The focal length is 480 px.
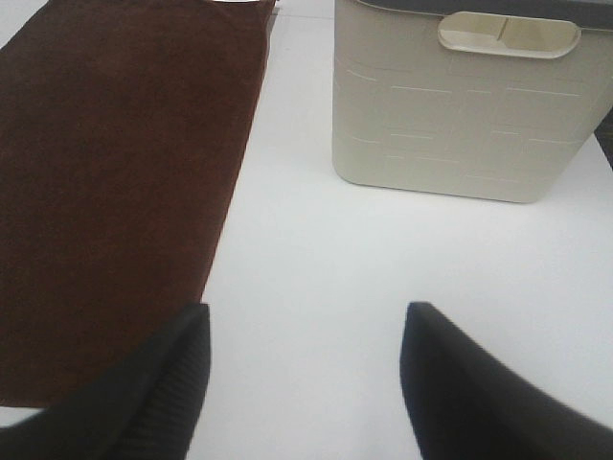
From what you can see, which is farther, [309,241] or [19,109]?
[19,109]

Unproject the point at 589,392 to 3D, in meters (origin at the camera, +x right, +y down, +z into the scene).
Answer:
(0.211, 0.134, 0.362)

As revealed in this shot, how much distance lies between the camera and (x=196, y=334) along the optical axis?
0.337ft

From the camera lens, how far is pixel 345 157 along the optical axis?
0.46m

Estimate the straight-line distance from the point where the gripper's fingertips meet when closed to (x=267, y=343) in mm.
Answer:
271

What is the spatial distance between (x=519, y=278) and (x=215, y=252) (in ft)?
0.89

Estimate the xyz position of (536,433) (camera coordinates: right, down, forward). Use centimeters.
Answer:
(3.2, 3.0, 6.7)

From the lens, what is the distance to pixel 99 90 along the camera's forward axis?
0.57 m

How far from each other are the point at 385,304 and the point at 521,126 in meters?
0.18

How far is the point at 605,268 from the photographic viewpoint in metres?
0.43

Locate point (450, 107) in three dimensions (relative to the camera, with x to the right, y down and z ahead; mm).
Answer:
(115, -85, 385)

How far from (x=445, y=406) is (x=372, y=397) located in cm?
28.3

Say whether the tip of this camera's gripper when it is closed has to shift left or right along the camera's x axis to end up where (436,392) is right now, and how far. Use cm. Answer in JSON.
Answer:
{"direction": "right", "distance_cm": 2.6}

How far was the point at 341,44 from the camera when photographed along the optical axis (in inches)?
14.41

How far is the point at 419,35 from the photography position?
1.099 feet

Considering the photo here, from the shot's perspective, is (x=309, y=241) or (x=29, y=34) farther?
(x=29, y=34)

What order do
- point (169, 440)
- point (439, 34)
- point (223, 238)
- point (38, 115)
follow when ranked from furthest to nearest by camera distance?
1. point (38, 115)
2. point (223, 238)
3. point (439, 34)
4. point (169, 440)

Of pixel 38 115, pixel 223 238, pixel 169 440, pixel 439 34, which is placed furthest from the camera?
pixel 38 115

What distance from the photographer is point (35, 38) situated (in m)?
0.63

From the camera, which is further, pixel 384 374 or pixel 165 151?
pixel 165 151

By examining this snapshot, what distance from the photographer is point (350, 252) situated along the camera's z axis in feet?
1.43

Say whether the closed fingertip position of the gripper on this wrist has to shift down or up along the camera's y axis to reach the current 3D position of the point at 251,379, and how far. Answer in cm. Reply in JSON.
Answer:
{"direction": "down", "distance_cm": 9.4}

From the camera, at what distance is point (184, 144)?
1.689ft

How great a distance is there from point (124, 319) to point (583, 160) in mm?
484

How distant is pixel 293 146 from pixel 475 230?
20.8 cm

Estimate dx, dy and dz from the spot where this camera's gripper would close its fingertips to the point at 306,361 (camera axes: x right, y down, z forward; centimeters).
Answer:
(-0.1, 8.3, 25.1)

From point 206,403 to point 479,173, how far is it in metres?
0.31
